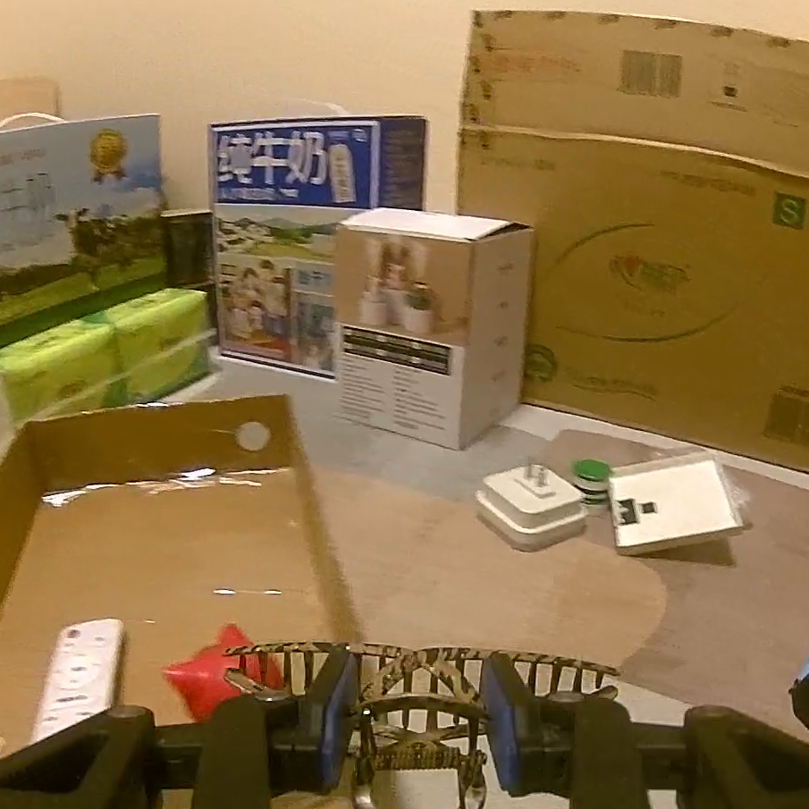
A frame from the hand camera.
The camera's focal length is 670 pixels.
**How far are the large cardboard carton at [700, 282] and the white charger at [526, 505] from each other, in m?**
0.275 m

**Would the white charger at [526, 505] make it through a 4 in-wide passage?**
yes

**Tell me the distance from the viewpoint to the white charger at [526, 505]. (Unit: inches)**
17.4 in

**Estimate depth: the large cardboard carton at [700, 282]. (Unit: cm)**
52.6 cm

